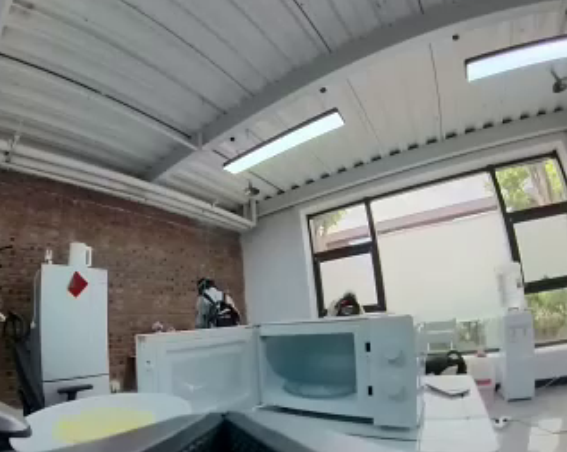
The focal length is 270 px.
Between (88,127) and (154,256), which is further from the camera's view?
(154,256)

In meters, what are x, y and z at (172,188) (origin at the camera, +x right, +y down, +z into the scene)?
(-1.385, -0.516, 3.278)

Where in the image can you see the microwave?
(324, 363)

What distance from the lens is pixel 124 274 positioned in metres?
2.37

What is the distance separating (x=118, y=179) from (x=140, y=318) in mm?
1427

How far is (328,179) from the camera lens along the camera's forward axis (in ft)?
11.72

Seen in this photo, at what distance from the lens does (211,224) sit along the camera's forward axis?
3.75m

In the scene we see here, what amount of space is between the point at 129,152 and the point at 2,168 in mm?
1219

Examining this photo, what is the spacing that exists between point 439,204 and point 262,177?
212.4 cm

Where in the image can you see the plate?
(95, 417)

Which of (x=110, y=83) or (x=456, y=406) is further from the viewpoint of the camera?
(x=110, y=83)

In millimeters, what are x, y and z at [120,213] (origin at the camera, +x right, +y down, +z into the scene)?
(-1686, -188, 2532)

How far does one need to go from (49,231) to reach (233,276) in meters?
2.51

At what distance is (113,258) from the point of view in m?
2.32

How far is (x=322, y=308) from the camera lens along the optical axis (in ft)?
11.39

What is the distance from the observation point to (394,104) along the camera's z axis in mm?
2422

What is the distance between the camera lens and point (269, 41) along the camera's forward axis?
5.639 feet

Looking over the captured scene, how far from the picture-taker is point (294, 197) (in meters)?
3.76

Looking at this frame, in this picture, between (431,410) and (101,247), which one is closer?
(431,410)
